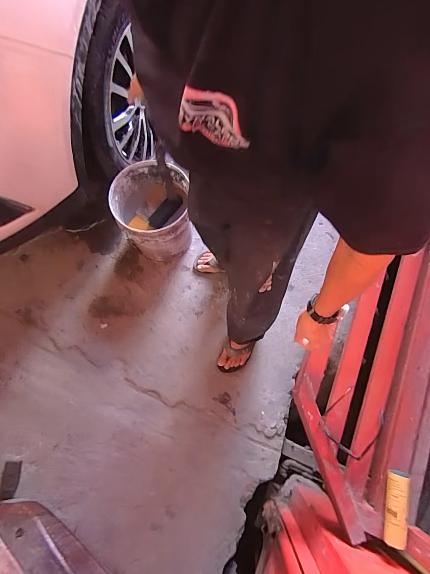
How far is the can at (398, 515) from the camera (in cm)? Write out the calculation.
Opposite edges: (398, 471), (394, 549)
True size: about 18.8 cm
Size in pixels = sqrt((398 - 394)^2 + (549 - 471)^2) = 78 px
Focal length: about 310 px
Distance from the camera = focal length * true size / size in pixels = 310 * 18.8 / 78 = 74.7 cm
